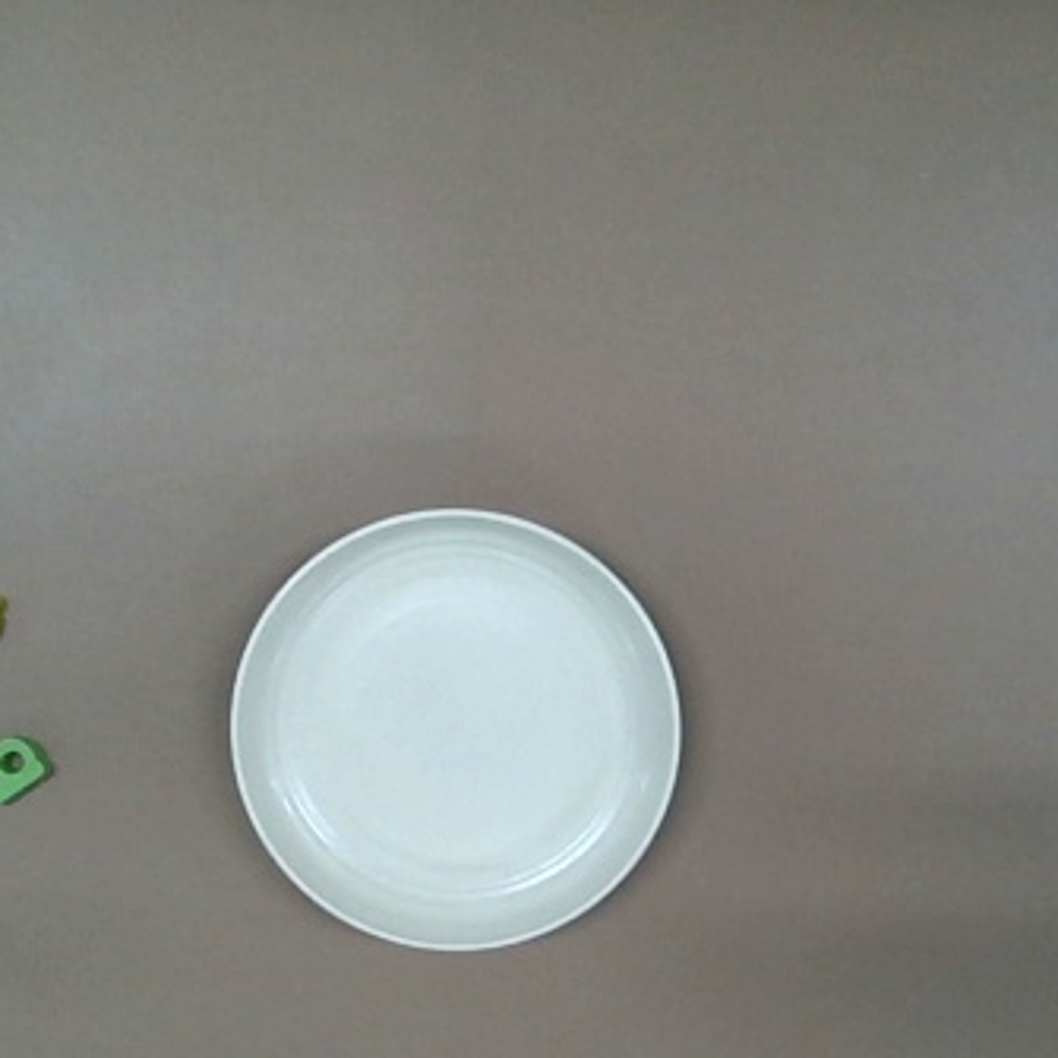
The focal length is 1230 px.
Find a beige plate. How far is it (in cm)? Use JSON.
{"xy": [453, 724], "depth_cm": 56.0}
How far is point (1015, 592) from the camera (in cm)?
55.4
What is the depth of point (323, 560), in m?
0.531
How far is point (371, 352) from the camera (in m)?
0.546
